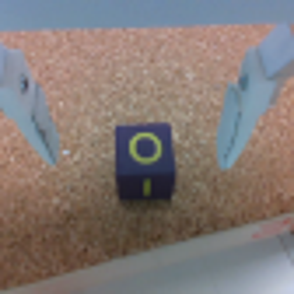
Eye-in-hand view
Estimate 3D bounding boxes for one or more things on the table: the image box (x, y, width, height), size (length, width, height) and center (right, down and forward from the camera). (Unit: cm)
1. dark purple cube: [116, 122, 59, 78], [3.7, 3.3, 3.5], [-0.1, 1.1, 22.8] cm

